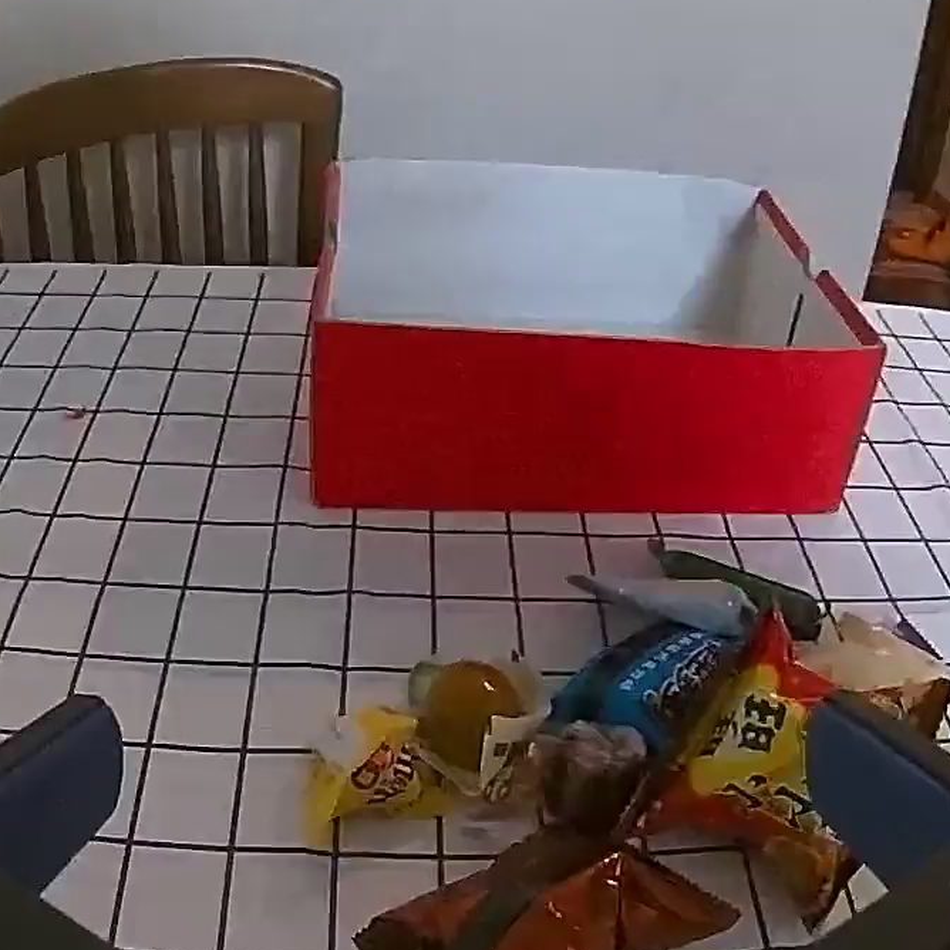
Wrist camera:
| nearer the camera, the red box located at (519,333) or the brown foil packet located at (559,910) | the brown foil packet |
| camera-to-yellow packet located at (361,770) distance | 38.9 centimeters |
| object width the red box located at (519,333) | 26.9 centimeters |
